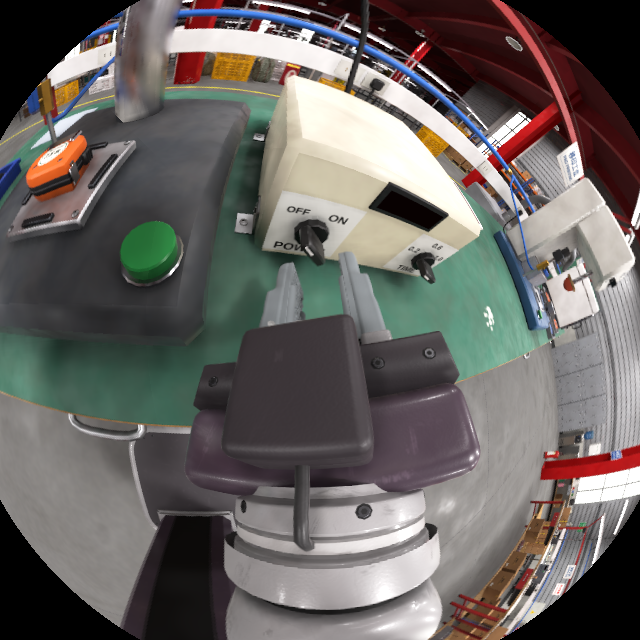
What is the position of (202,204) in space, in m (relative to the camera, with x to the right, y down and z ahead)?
(-0.095, -0.093, 0.144)

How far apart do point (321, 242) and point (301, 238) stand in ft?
0.105

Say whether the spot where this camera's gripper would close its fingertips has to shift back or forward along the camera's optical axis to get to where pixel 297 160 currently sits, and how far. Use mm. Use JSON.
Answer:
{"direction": "back", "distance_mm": 36}

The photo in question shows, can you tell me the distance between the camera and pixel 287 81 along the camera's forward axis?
0.615 ft

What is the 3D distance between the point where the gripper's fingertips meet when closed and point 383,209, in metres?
0.083

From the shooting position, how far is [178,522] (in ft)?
1.196

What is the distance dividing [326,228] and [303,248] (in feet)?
0.104

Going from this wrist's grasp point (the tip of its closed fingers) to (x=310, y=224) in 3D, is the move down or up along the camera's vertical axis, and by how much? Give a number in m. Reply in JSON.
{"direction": "up", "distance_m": 0.047}

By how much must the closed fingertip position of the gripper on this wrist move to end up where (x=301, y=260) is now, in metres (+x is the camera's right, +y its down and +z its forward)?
(-0.020, -0.032, 0.081)

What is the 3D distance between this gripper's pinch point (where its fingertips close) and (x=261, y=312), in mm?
74

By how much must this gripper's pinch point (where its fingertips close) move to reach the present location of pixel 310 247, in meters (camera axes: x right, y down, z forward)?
(-0.007, -0.024, 0.011)

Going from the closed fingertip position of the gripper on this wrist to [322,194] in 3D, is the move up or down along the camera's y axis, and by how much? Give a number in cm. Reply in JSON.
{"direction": "up", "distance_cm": 6.3}

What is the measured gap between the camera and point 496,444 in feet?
4.998

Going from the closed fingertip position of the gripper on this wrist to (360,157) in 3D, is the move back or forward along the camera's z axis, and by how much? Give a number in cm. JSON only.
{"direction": "back", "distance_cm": 2.9}

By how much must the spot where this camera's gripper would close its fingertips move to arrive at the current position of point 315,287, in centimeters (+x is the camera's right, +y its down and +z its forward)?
(-0.5, -0.1, 7.7)

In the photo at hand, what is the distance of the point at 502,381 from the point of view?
1857mm

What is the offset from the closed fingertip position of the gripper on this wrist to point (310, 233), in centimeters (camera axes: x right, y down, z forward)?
(-0.7, -3.7, 1.4)

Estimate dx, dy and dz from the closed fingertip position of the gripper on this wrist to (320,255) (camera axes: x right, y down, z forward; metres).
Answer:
(0.001, -0.022, 0.027)

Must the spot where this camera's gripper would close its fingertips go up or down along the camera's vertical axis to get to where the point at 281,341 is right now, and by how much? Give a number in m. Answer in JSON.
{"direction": "down", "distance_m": 0.038}

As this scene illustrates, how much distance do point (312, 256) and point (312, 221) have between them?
0.031 meters
